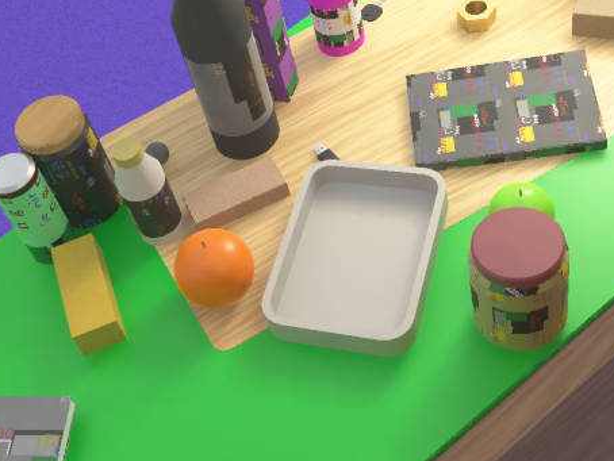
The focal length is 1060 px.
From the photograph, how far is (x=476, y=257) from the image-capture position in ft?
2.970

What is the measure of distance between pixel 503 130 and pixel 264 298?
31.2 centimetres

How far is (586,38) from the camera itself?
1.191 m

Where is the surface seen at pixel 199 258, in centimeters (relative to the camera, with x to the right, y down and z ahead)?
(-10.3, 2.7, 101.0)

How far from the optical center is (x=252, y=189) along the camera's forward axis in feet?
3.657

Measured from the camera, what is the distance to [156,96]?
2419 millimetres

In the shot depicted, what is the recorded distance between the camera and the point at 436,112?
3.758 ft

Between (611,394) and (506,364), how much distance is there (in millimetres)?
391

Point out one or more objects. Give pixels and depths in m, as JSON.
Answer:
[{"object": "bottle", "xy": [334, 6], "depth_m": 1.182}, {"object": "box", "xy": [237, 195], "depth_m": 1.114}, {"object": "can", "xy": [29, 204], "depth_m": 1.049}]

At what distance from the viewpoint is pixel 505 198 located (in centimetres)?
101.2

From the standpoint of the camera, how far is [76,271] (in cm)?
107.5

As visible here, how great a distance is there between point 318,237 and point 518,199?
0.206 m

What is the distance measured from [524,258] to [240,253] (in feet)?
0.899

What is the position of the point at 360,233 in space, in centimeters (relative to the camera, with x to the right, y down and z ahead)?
(5.4, 0.3, 108.2)

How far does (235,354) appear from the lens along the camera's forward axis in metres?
1.025
